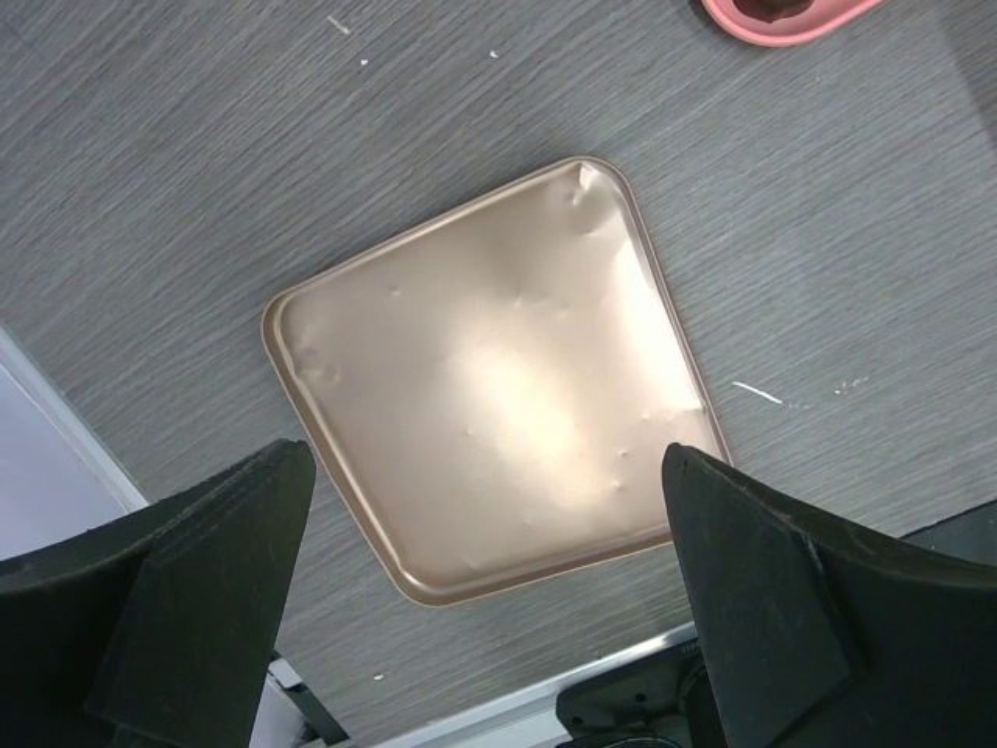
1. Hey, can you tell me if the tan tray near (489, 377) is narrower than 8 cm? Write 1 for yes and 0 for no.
0
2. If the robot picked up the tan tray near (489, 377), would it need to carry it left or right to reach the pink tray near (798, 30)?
right
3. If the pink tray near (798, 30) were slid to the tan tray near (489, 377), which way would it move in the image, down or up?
down
